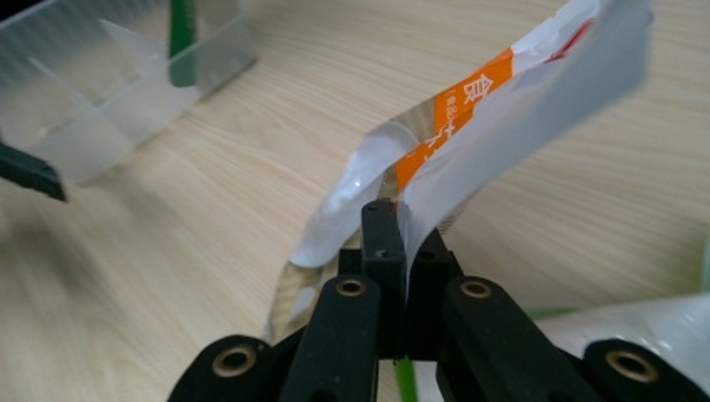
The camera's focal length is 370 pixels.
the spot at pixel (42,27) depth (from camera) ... 343 mm
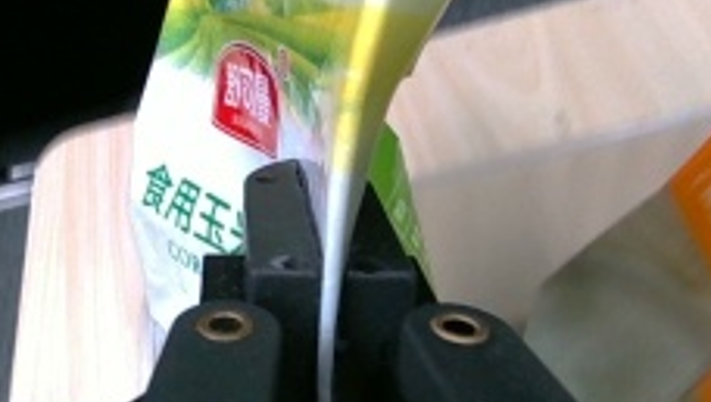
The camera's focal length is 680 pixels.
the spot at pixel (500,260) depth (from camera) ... 260 mm
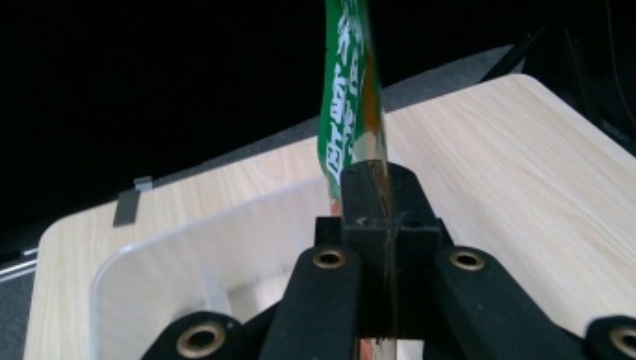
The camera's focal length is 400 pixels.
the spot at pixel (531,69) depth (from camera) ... 1317 mm
